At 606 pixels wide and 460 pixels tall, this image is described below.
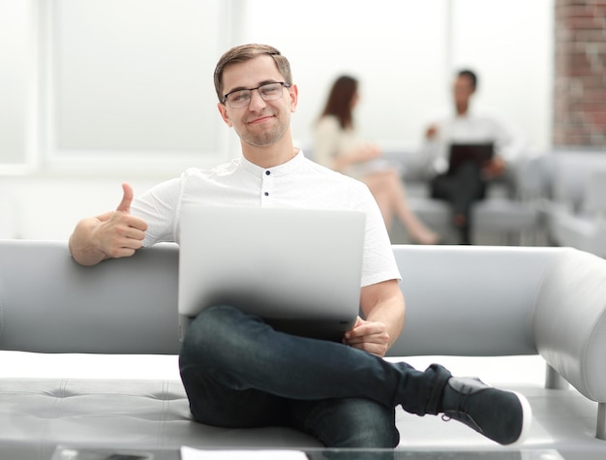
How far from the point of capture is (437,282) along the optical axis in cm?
255

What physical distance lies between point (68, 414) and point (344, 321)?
66 centimetres

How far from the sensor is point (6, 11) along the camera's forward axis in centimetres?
1005

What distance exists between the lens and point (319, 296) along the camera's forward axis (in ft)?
6.57

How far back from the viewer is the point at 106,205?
8617mm

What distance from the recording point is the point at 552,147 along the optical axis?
7.96 meters

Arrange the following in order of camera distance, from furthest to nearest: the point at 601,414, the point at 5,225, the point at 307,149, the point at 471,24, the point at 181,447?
the point at 471,24, the point at 307,149, the point at 5,225, the point at 601,414, the point at 181,447

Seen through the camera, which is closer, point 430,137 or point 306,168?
point 306,168

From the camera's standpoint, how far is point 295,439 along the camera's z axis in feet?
6.71

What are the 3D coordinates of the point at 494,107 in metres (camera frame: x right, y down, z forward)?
(1.87, -1.19, 9.67)

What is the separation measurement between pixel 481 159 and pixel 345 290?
4.75 meters

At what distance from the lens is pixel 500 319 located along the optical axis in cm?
256

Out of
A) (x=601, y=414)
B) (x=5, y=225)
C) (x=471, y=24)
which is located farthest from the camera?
(x=471, y=24)

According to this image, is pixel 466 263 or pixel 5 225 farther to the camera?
pixel 5 225

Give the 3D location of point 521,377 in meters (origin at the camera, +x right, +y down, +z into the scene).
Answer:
(0.81, 0.55, 3.68)

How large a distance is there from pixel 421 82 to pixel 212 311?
8.10 metres

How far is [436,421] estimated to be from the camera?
88.0 inches

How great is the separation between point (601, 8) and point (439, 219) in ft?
7.52

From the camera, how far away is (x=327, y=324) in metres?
2.08

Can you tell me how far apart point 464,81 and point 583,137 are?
1201 mm

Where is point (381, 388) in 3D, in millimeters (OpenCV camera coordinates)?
(160, 321, 2000)

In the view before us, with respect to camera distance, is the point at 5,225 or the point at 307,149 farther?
the point at 307,149

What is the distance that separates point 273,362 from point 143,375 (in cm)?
165
